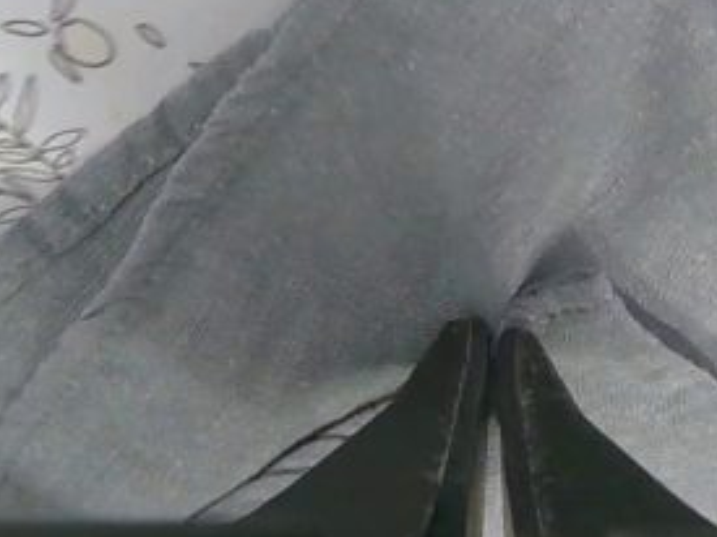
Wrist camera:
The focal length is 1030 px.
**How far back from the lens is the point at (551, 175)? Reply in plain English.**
Depth: 144 millimeters.

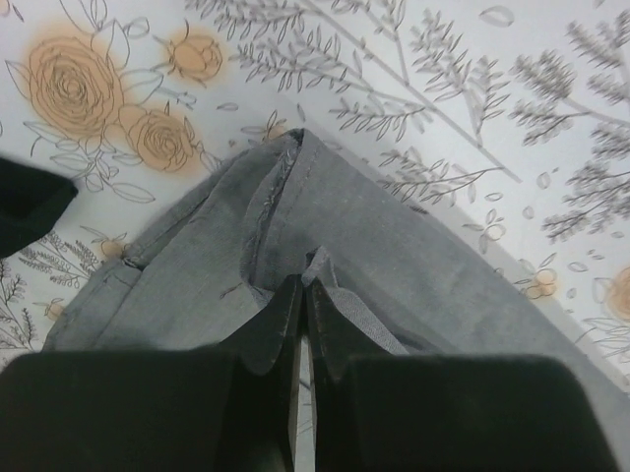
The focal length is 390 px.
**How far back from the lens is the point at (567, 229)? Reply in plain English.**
Depth: 172 millimeters.

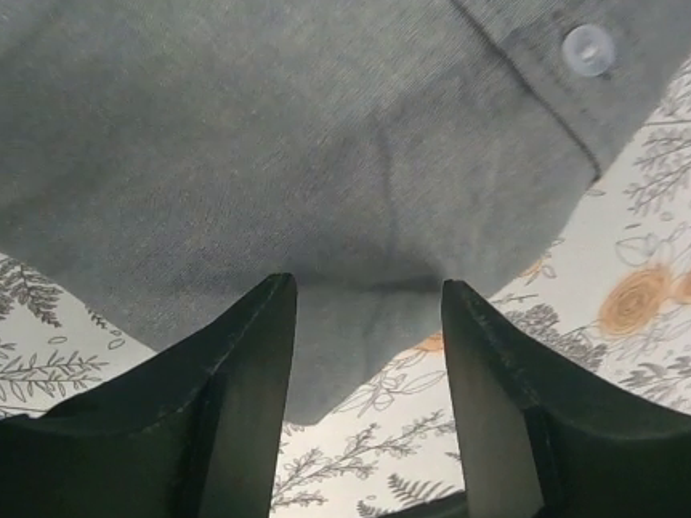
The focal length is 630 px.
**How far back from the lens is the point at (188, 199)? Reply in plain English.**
Depth: 153 millimeters.

